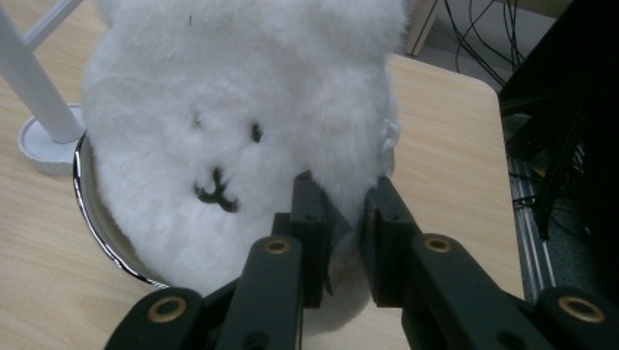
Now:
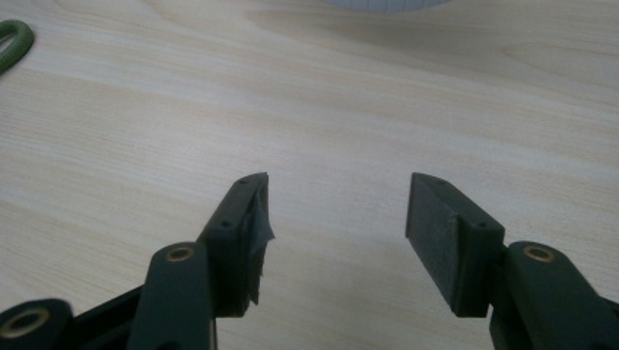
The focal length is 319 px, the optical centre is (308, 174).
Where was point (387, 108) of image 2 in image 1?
out of view
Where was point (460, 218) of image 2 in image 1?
on the gripper
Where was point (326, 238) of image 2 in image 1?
out of view
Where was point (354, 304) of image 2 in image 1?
out of view
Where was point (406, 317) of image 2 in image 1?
out of view
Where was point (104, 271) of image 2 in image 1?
out of view
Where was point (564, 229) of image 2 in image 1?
out of view
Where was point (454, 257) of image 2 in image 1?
on the gripper
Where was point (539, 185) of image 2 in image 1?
out of view
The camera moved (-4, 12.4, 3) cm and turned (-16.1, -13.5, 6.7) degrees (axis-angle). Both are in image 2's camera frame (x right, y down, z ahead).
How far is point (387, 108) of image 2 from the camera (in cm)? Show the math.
In image 1: out of view, so can't triangulate
Estimated depth ≈ 16.1 cm
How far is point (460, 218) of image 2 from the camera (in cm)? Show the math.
In image 1: it moves with the camera, so can't triangulate
Estimated depth ≈ 7.4 cm
